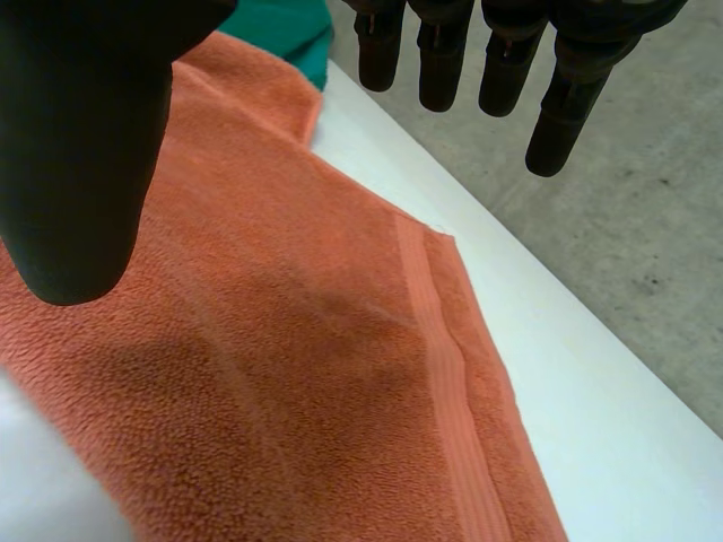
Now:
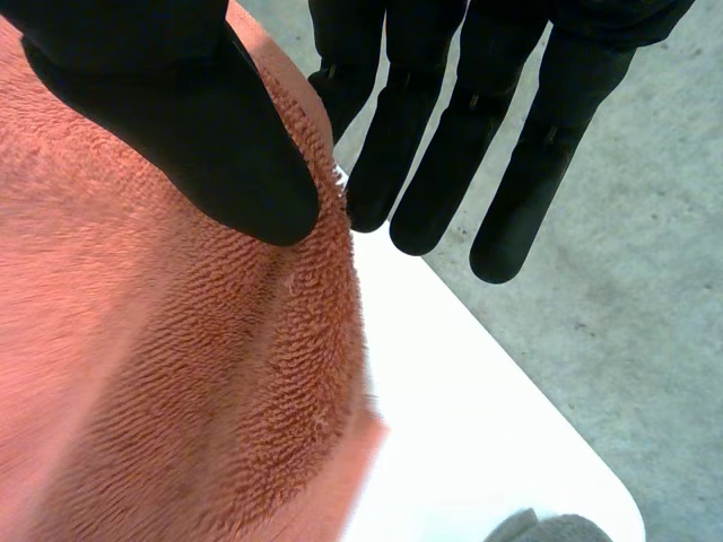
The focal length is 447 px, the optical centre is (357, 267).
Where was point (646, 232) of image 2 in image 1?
out of view
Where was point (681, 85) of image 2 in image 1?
out of view
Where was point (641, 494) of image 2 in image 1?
out of view
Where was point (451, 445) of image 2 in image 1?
out of view
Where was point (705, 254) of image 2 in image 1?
out of view
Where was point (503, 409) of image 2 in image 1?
out of view
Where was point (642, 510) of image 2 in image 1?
out of view
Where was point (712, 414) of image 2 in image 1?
out of view
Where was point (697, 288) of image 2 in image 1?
out of view
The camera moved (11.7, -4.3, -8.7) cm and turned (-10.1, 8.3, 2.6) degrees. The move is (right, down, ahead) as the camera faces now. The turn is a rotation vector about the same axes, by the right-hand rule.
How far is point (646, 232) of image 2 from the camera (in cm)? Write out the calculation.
In image 1: out of view, so can't triangulate
Estimated depth ~ 53.1 cm
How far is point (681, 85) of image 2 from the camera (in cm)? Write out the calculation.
In image 1: out of view, so can't triangulate
Estimated depth ~ 48.2 cm
